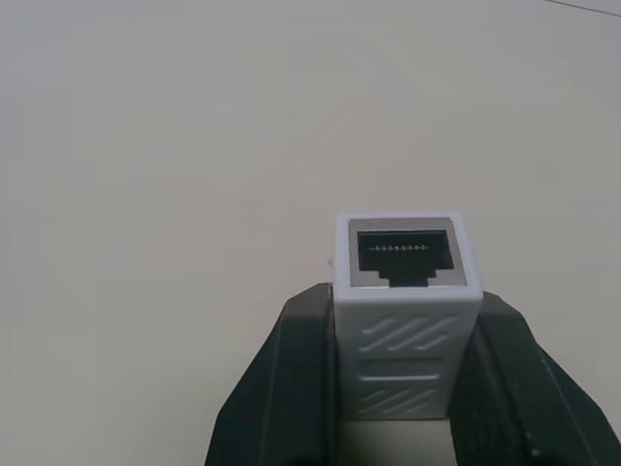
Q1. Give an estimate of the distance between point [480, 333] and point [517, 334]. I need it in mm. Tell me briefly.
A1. I get 5 millimetres.

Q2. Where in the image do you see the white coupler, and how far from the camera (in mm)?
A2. [401, 316], 72 millimetres

